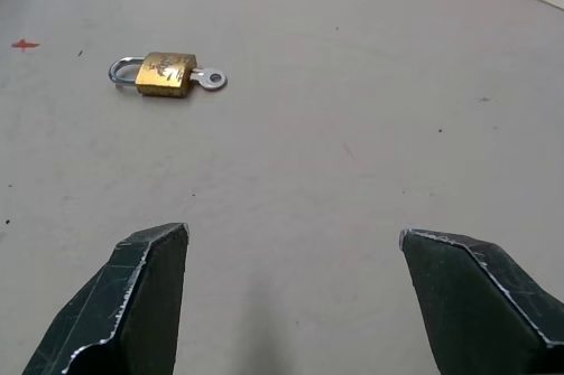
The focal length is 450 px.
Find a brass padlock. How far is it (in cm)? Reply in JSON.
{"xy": [167, 74], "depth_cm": 21.1}
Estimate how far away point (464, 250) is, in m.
0.078
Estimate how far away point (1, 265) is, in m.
0.167
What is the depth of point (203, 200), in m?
0.178
